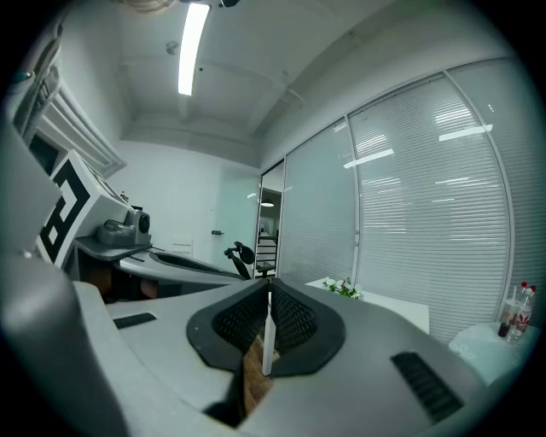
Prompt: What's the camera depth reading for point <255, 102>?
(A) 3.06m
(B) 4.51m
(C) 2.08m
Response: C

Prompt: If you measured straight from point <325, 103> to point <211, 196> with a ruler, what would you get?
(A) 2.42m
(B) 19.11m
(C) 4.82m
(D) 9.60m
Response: A

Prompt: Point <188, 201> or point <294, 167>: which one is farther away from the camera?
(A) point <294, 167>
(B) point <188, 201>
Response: B

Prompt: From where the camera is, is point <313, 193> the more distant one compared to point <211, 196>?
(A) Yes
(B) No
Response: B

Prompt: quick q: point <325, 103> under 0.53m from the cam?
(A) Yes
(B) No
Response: B

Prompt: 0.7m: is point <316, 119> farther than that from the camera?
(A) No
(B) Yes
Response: B

